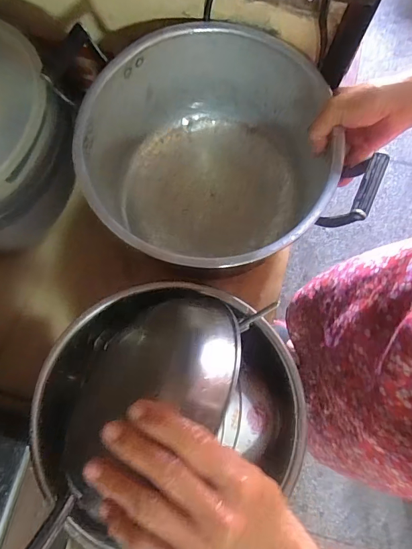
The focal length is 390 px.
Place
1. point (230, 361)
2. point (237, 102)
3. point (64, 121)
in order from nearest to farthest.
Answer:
1. point (230, 361)
2. point (64, 121)
3. point (237, 102)

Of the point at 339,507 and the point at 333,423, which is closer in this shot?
the point at 333,423

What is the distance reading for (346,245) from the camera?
134.9 cm

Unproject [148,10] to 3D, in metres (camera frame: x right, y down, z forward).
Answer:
(-0.066, -0.305, 0.447)

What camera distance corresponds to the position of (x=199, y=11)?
0.434 m

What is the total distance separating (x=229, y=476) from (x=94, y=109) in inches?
15.01

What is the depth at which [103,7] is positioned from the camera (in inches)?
18.20

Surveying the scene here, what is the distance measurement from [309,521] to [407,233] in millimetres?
1002

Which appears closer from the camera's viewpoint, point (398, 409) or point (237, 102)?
point (398, 409)

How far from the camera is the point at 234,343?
0.336 meters

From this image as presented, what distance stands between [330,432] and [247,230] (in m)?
0.337

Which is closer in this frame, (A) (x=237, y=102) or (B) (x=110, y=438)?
(B) (x=110, y=438)

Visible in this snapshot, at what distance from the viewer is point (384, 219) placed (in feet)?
4.493

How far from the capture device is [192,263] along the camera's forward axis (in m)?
0.375

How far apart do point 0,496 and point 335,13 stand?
22.95 inches

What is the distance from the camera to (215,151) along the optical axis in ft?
1.866

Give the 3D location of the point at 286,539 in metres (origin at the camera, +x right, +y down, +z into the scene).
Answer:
(0.054, 0.177, 0.259)

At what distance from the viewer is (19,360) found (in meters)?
0.517

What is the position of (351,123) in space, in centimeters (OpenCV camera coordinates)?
(14.8, -15.4, 39.5)

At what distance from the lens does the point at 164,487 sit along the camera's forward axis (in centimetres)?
23.4

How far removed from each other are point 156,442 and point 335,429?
0.408 meters

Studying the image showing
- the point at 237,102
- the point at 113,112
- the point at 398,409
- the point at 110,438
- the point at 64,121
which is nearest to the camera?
the point at 110,438

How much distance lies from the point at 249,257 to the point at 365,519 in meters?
1.164
